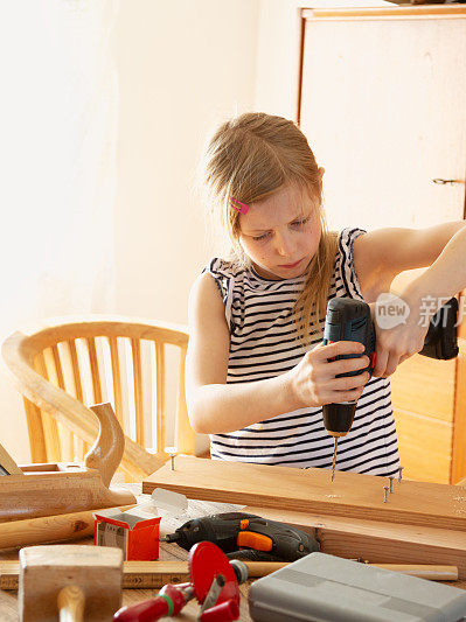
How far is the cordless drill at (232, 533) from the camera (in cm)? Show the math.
Opposite edges: (167, 534), (319, 550)
Physical size ≈ 20.2 cm
Apparent size = √((319 − 167)² + (550 − 534)²) = 153 px
Focal length ≈ 970 px
Depth = focal length × physical size ÷ apparent size = 970 × 20.2 ÷ 153 = 128.1 cm
